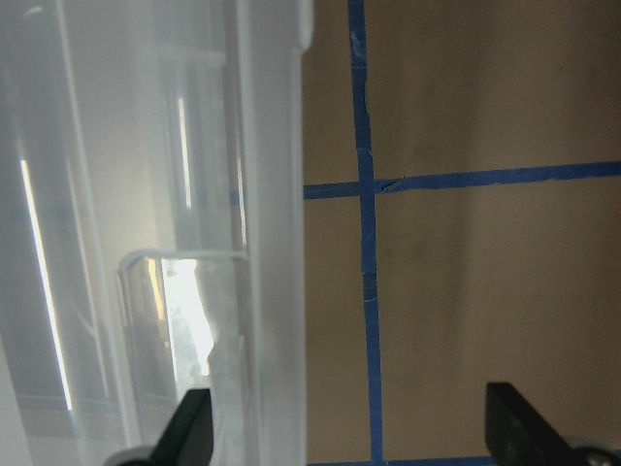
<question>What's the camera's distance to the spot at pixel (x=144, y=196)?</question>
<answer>About 307 mm from the camera.</answer>
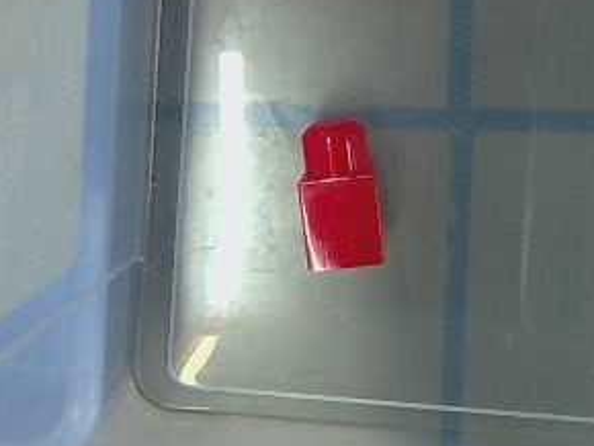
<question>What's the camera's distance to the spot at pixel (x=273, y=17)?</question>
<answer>About 377 mm from the camera.</answer>
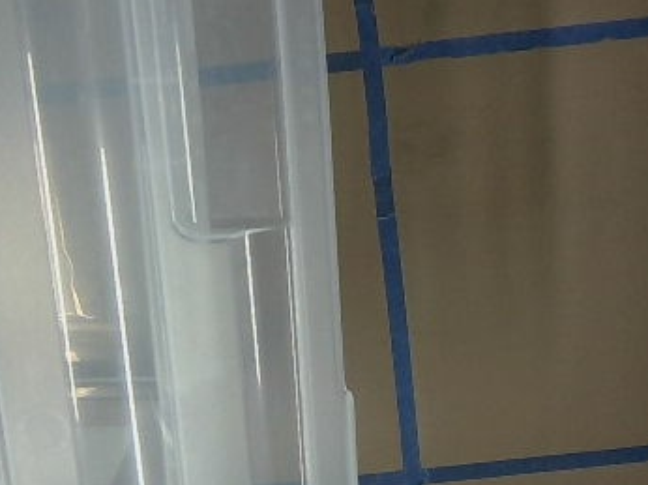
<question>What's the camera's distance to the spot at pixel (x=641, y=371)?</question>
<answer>About 478 mm from the camera.</answer>
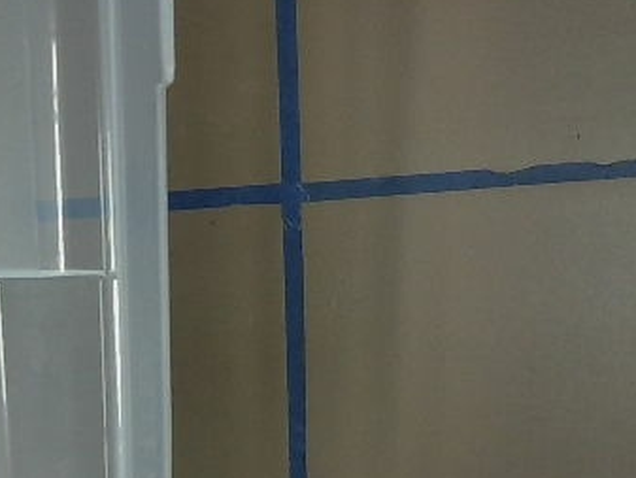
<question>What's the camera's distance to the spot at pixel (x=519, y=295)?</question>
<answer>About 482 mm from the camera.</answer>
